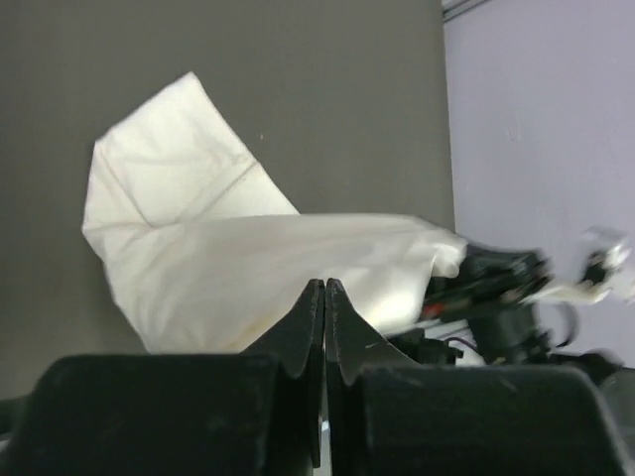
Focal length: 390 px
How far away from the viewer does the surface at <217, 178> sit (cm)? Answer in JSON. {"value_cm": 53.6}
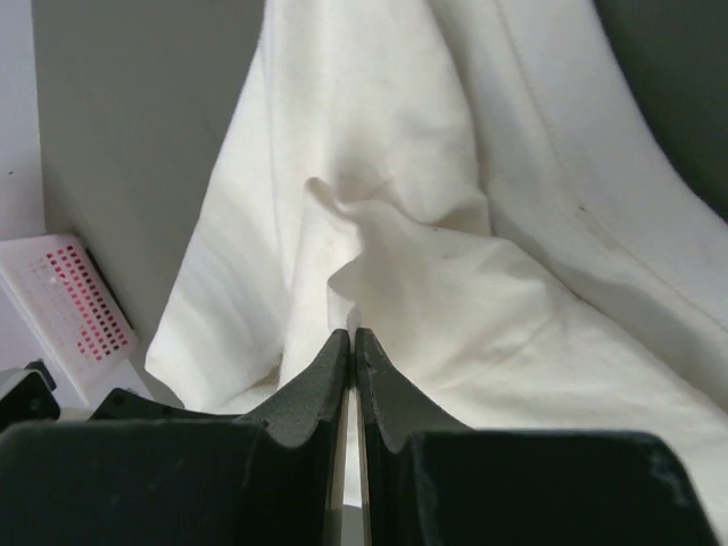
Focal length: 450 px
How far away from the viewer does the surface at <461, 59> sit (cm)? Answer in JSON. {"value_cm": 13.1}
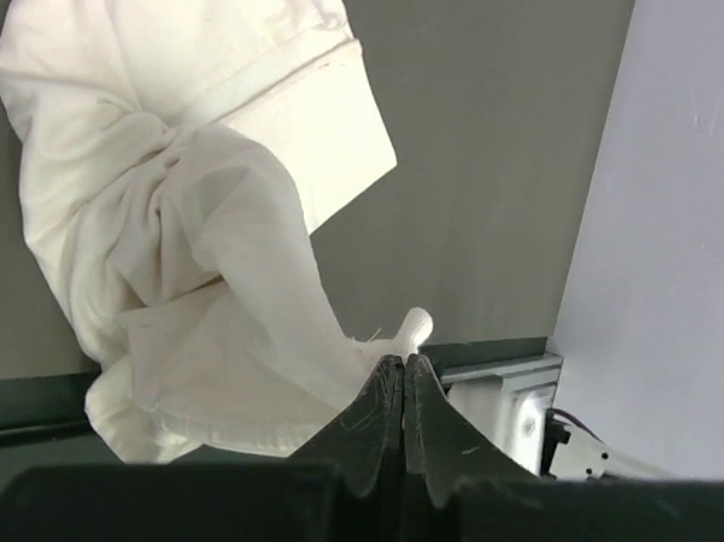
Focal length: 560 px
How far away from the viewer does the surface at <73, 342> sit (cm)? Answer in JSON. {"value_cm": 34.3}
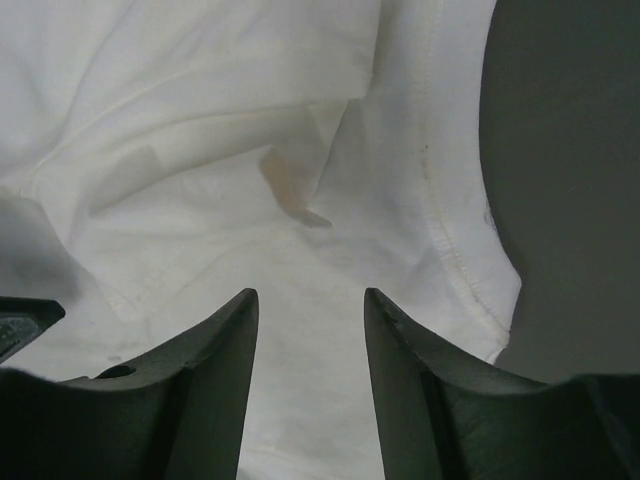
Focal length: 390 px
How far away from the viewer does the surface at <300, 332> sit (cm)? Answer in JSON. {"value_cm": 22.7}
